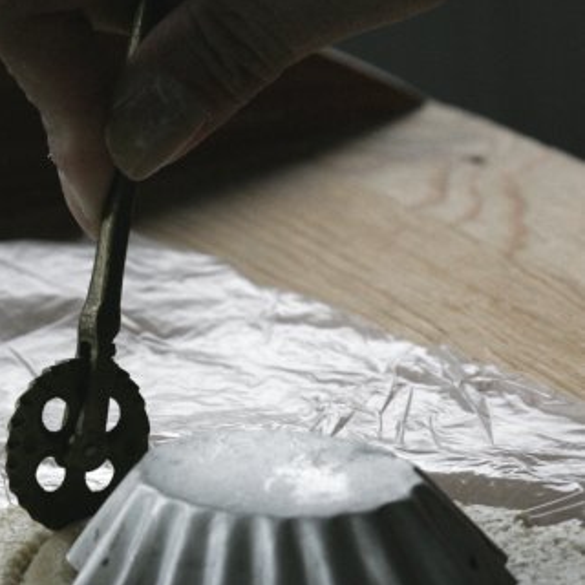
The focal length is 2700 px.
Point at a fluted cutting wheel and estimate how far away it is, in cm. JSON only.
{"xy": [55, 436], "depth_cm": 47.7}
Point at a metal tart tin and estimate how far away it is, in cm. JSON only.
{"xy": [284, 542], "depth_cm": 42.8}
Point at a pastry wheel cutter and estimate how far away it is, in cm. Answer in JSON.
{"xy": [94, 388], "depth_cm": 47.6}
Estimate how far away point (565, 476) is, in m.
0.509
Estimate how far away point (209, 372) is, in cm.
57.2
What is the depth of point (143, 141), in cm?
47.8
